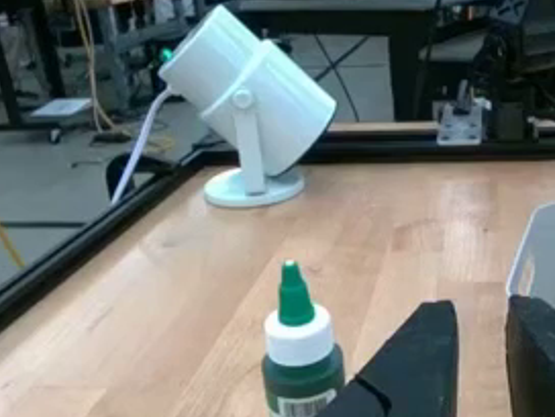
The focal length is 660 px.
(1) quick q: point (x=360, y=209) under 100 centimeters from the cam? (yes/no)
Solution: Yes.
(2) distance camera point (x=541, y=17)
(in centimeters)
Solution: The depth is 64.5 centimeters.
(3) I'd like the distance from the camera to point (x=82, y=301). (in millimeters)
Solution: That's 531 millimeters.
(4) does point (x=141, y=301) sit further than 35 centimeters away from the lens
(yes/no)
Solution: Yes.
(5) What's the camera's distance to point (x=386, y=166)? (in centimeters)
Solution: Roughly 73.3 centimeters from the viewpoint.
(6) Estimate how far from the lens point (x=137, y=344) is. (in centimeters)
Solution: 46.3 centimeters, roughly.
